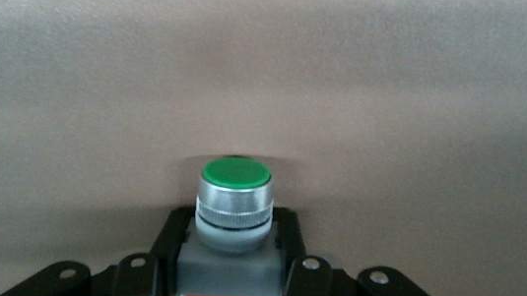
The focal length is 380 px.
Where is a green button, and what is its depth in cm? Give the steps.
Location: (230, 173)
Edges: (203, 172), (270, 172)
Size in the image = 270 − 203 = 67 px
Real size ≈ 2.4 cm
Depth = focal length × real size / size in the image = 380 × 2.4 / 67 = 13.6 cm
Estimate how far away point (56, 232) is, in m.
0.155
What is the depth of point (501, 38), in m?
0.143
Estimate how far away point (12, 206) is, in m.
0.152
